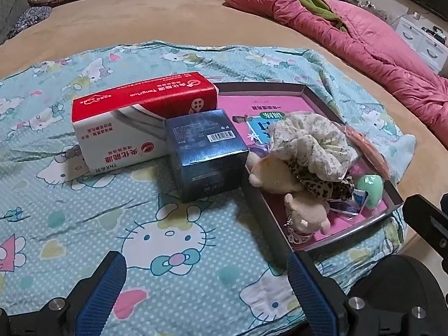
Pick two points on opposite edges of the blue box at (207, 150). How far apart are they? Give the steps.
True size ≈ 9.6 cm
Opposite edges: (198, 113), (218, 193)
Size in the image = √((218 - 198)² + (193 - 113)²) = 82 px
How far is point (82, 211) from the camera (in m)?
0.248
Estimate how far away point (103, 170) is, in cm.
28.5
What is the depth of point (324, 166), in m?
0.206
